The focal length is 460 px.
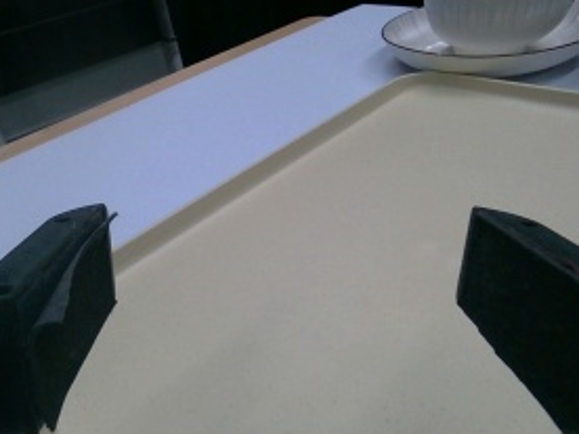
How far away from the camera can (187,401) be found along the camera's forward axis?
7.26 inches

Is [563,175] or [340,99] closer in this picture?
[563,175]

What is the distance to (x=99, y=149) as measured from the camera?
1.268 feet

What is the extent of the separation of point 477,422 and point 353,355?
0.164ft

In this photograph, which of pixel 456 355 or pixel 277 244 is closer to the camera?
pixel 456 355

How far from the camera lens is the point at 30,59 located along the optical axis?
1494mm

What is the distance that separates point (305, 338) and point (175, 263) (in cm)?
9.0

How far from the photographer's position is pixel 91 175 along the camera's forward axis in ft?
1.150

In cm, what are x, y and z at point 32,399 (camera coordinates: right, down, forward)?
(-3.8, 2.7, 6.4)

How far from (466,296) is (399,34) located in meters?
0.407

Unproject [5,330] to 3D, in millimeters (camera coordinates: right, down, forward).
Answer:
(-40, 16, 61)

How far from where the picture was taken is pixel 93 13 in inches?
62.29

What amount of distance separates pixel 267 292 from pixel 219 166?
141 mm

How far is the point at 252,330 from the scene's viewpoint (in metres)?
0.211

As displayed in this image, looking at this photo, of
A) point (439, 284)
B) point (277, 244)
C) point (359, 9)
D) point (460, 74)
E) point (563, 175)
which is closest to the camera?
point (439, 284)

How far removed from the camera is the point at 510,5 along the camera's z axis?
0.360m

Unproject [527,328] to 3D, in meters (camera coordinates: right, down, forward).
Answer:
(0.042, 0.020, 0.086)

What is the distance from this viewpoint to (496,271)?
0.306 ft

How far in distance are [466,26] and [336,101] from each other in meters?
0.117

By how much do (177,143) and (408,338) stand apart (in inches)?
10.11

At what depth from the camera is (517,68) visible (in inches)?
14.63

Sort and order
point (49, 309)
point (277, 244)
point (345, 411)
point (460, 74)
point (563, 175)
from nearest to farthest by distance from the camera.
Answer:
1. point (49, 309)
2. point (345, 411)
3. point (277, 244)
4. point (563, 175)
5. point (460, 74)

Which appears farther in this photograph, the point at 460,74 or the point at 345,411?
the point at 460,74
